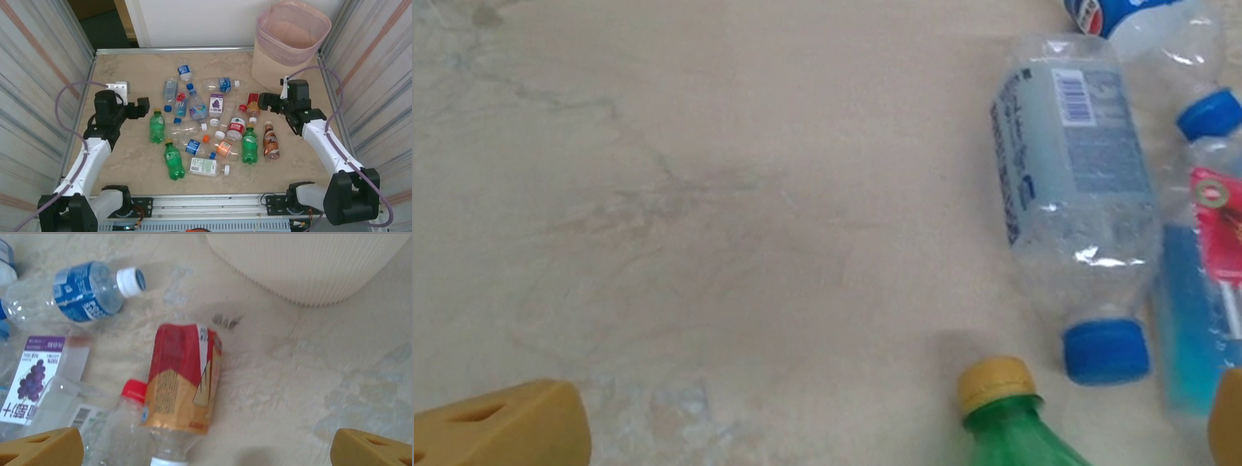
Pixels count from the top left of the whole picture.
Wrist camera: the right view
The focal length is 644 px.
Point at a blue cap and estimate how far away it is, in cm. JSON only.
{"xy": [1105, 352], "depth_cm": 24.5}
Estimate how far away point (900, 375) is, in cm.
26.9
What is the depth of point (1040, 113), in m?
0.288
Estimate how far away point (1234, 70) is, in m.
0.386
